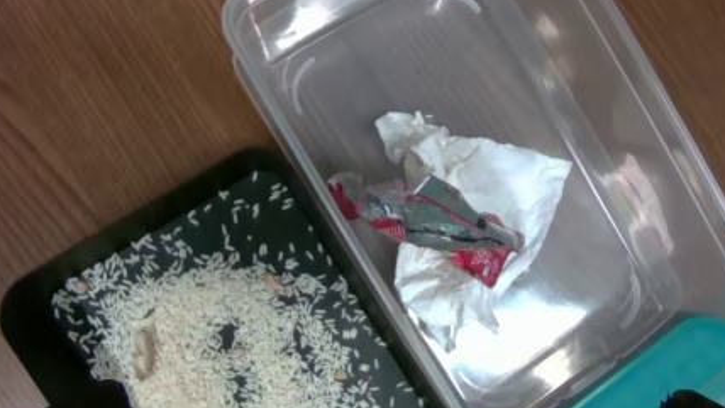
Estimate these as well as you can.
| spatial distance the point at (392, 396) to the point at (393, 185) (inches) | 6.3 |
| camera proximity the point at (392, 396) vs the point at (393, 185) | point at (393, 185) |
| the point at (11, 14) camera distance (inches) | 14.6 |
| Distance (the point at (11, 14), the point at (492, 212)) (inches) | 13.3 |
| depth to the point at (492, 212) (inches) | 14.0 |
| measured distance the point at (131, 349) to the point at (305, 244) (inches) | 5.1 |
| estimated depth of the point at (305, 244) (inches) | 14.6 |
